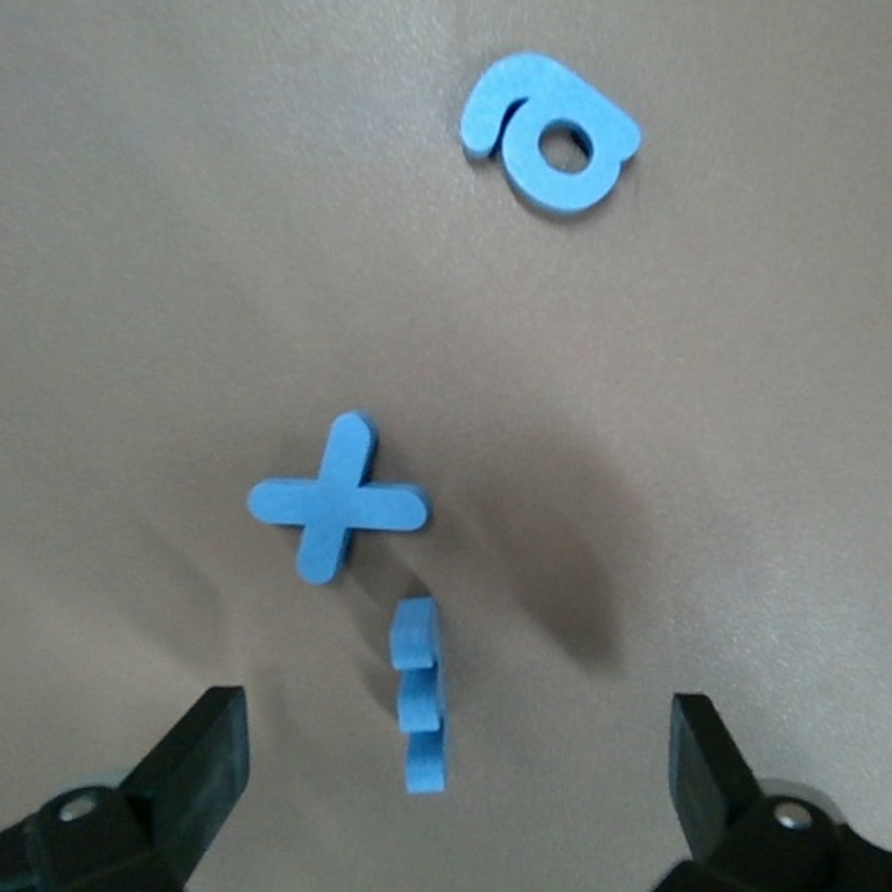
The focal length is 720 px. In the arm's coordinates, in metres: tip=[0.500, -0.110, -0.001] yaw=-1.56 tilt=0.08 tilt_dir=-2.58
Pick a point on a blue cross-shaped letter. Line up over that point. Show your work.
Blue cross-shaped letter: pixel (337, 502)
Going straight down, the gripper lands at: (460, 710)
Offset right in the picture ≈ -0.023 m
Offset up in the picture ≈ 0.053 m
Picture right, in the arm's axes = (cos(yaw), sin(yaw)) = (cos(-1.56), sin(-1.56)) = (0.011, -1.000)
Picture up, in the arm's axes = (-sin(yaw), cos(yaw)) = (1.000, 0.011)
Move = offset right × picture right + offset up × picture up = -0.023 × (0.011, -1.000) + 0.053 × (1.000, 0.011) = (0.053, 0.024) m
Target = tip + move = (0.500, -0.110) + (0.053, 0.024) = (0.553, -0.086) m
Length of the move = √(0.053² + 0.024²) = 0.058 m
Lined up before the move (within 0.02 m)? 0.058 ≥ 0.02, so no
